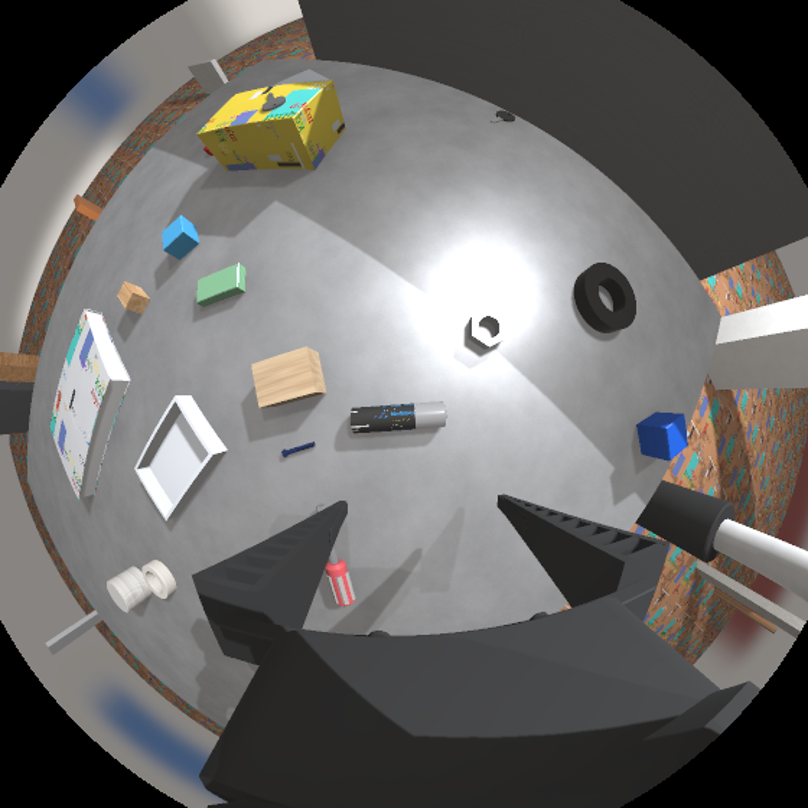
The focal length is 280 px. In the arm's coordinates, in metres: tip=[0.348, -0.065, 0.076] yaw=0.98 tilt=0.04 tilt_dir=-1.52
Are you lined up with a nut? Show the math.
Nut: at (494, 322)
Going straight down, the gripper lands at: (420, 480)
Offset right in the image ≈ 0.058 m
Offset up in the image ≈ 0.117 m
Image right, in the arm's axes = (cos(yaw), sin(yaw)) = (cos(0.98), sin(0.98)) = (0.557, 0.830)
Image up, in the arm's axes = (-sin(yaw), cos(yaw)) = (-0.830, 0.557)
Move = offset right × image right + offset up × image up = 0.058 × (0.557, 0.830) + 0.117 × (-0.830, 0.557) = (-0.065, 0.113) m
Target = tip + move = (0.348, -0.065) + (-0.065, 0.113) = (0.283, 0.048) m
Distance to move = √((-0.065)² + 0.113²) = 0.130 m
Lined up (within 0.02 m)? 0.130 ≥ 0.02, so no
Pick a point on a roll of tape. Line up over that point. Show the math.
Roll of tape: at (592, 300)
Going straight down, the gripper lands at: (420, 480)
Offset right in the image ≈ 0.144 m
Offset up in the image ≈ 0.137 m
Image right, in the arm's axes = (cos(yaw), sin(yaw)) = (cos(0.98), sin(0.98)) = (0.557, 0.830)
Image up, in the arm's axes = (-sin(yaw), cos(yaw)) = (-0.830, 0.557)
Move = offset right × image right + offset up × image up = 0.144 × (0.557, 0.830) + 0.137 × (-0.830, 0.557) = (-0.034, 0.196) m
Target = tip + move = (0.348, -0.065) + (-0.034, 0.196) = (0.314, 0.131) m
Distance to move = √((-0.034)² + 0.196²) = 0.199 m
Lined up already (within 0.02 m)? 0.199 ≥ 0.02, so no
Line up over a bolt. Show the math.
Bolt: at (297, 449)
Going straight down, the gripper lands at: (420, 480)
Offset right in the image ≈ -0.093 m
Offset up in the image ≈ 0.026 m
Image right, in the arm's axes = (cos(yaw), sin(yaw)) = (cos(0.98), sin(0.98)) = (0.557, 0.830)
Image up, in the arm's axes = (-sin(yaw), cos(yaw)) = (-0.830, 0.557)
Move = offset right × image right + offset up × image up = -0.093 × (0.557, 0.830) + 0.026 × (-0.830, 0.557) = (-0.073, -0.063) m
Target = tip + move = (0.348, -0.065) + (-0.073, -0.063) = (0.275, -0.128) m
Distance to move = √((-0.073)² + (-0.063)²) = 0.096 m
Lined up already (within 0.02 m)? 0.096 ≥ 0.02, so no
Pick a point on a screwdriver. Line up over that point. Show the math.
Screwdriver: at (338, 576)
Going straight down, the gripper lands at: (420, 480)
Offset right in the image ≈ -0.066 m
Offset up in the image ≈ -0.078 m
Image right, in the arm's axes = (cos(yaw), sin(yaw)) = (cos(0.98), sin(0.98)) = (0.557, 0.830)
Image up, in the arm's axes = (-sin(yaw), cos(yaw)) = (-0.830, 0.557)
Move = offset right × image right + offset up × image up = -0.066 × (0.557, 0.830) + (-0.078) × (-0.830, 0.557) = (0.028, -0.098) m
Target = tip + move = (0.348, -0.065) + (0.028, -0.098) = (0.376, -0.163) m
Distance to move = √(0.028² + (-0.098)²) = 0.102 m
Lined up already (within 0.02 m)? 0.102 ≥ 0.02, so no
